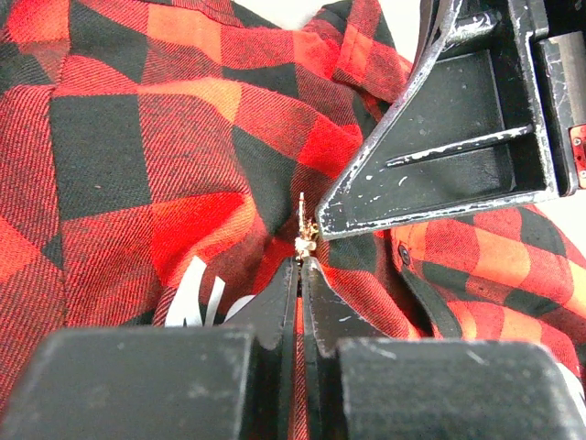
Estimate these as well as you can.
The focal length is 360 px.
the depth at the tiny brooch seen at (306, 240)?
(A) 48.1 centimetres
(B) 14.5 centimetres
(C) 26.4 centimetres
(B)
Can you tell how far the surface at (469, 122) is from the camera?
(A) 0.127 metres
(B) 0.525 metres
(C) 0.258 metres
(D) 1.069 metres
(A)
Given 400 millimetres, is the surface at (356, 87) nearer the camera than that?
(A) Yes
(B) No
(A)
